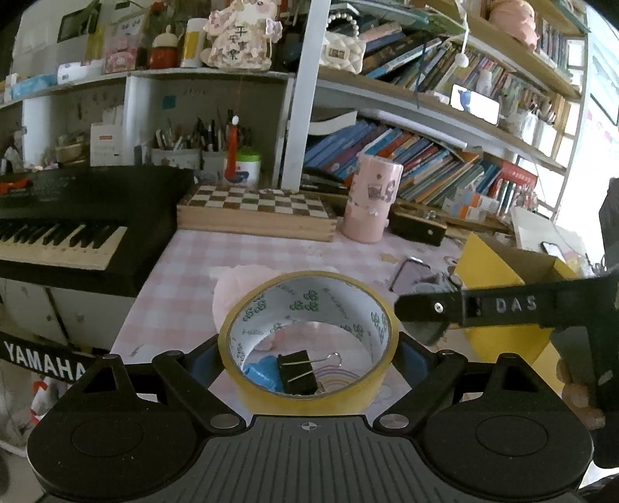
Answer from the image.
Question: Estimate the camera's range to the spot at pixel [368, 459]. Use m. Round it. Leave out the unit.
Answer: 0.05

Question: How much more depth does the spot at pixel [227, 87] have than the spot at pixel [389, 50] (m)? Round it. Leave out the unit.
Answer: 0.18

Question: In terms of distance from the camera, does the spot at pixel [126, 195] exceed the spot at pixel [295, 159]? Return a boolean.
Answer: False

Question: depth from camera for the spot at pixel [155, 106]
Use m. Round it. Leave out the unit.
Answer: 0.67

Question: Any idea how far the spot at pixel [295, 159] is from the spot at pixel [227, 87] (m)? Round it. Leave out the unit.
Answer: 0.39

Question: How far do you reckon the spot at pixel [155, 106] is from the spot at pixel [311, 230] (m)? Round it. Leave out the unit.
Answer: 0.63

